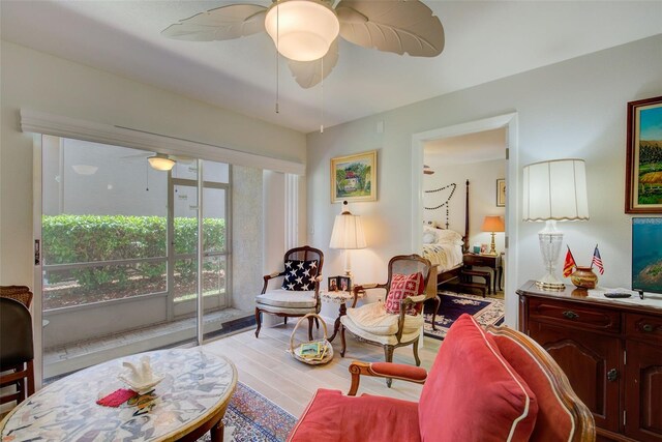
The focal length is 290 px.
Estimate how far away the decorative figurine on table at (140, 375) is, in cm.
147.4
